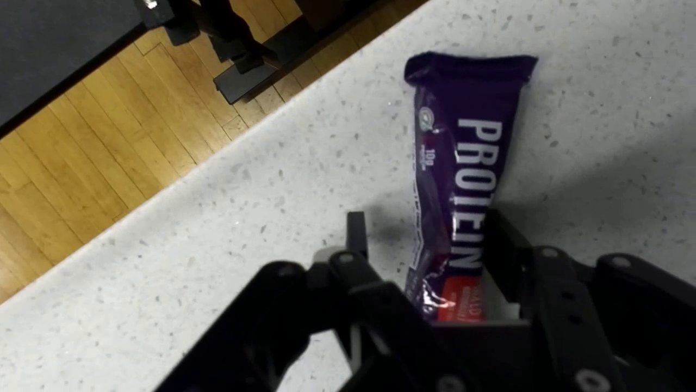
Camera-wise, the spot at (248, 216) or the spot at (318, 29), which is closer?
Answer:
spot at (248, 216)
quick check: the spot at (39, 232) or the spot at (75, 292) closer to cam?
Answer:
spot at (75, 292)
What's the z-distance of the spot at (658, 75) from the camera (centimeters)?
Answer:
16.4
